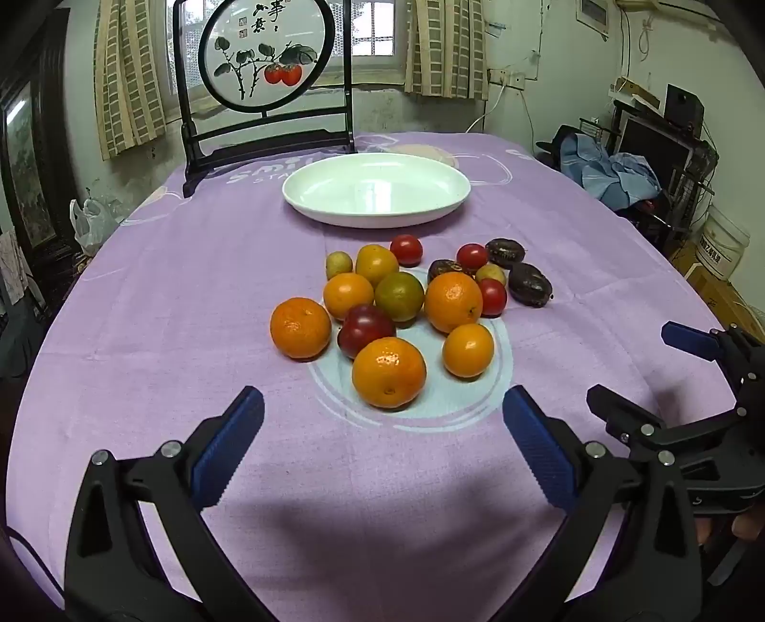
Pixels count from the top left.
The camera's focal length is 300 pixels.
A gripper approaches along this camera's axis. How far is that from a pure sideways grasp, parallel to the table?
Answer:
46°
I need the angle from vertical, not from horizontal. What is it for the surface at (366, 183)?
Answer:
86°
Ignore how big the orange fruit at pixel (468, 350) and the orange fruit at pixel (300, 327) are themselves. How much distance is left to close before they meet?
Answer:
7.7 centimeters
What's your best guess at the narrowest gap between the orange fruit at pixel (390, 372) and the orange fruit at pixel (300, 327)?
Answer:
3.7 centimeters
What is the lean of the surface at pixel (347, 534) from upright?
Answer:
90°
